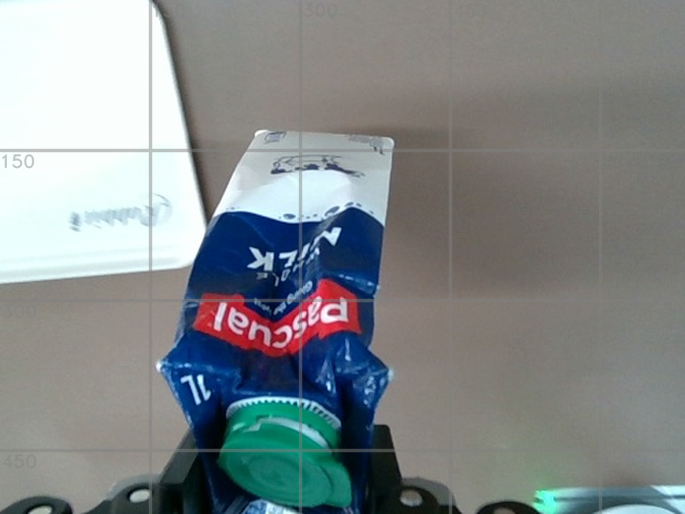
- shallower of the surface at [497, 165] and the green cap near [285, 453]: The green cap near [285, 453].
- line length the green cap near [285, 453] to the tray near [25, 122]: 38.6 cm.
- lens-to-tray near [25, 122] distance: 40.1 cm.
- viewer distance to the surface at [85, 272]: 45.5 cm.
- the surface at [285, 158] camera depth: 23.8 cm.
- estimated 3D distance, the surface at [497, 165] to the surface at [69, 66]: 33.2 cm.
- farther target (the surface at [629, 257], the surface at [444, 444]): The surface at [444, 444].
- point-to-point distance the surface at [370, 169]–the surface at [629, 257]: 33.2 cm.
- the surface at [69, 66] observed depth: 38.1 cm.
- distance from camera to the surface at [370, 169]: 23.2 cm.
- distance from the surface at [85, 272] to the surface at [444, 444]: 39.7 cm.
